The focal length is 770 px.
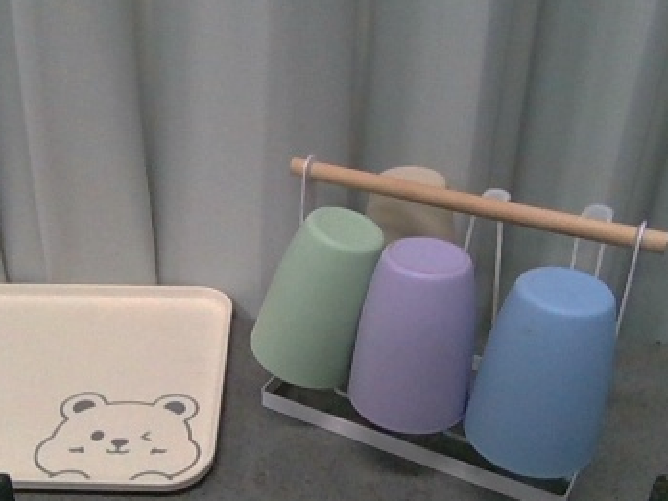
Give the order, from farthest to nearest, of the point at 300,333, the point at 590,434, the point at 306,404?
1. the point at 306,404
2. the point at 300,333
3. the point at 590,434

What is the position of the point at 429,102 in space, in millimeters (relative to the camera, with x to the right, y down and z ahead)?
(74, -117, 635)

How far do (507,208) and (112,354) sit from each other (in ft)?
1.11

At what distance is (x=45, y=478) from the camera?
0.48 meters

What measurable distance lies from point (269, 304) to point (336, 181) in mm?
105

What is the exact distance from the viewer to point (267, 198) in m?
0.65

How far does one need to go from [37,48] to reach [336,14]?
0.23m

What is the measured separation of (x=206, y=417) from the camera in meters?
0.55

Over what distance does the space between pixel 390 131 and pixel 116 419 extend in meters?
0.33

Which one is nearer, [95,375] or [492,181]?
[95,375]

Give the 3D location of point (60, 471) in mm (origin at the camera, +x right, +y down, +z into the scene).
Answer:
(-185, 149, 490)

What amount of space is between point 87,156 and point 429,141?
0.28 meters

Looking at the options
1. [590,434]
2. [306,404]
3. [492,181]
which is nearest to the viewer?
[590,434]

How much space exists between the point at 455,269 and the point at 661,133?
1.065 ft

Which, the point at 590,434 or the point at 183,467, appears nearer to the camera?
the point at 590,434

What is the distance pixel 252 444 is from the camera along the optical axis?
1.755 ft

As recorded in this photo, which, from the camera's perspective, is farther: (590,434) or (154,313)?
(154,313)

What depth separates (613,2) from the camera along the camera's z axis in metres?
0.61

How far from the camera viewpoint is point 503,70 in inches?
25.25

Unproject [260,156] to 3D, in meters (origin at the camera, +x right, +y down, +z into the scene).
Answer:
(-0.062, -0.077, 0.637)

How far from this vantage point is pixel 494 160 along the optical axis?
67.6 centimetres

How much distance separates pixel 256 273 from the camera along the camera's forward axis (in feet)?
2.26

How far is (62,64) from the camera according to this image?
0.59 metres
